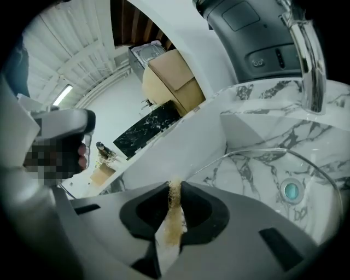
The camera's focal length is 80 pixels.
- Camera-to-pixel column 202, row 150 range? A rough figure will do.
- 18 centimeters.
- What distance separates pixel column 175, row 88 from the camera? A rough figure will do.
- 47 centimeters.
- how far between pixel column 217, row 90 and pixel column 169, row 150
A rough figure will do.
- 59 centimeters.
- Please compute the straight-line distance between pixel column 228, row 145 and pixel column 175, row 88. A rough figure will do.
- 46 centimeters.
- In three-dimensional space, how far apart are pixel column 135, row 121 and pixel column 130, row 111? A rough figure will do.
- 40 centimeters.
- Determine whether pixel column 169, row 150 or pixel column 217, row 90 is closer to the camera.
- Pixel column 169, row 150.
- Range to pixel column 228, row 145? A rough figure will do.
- 23 centimeters.
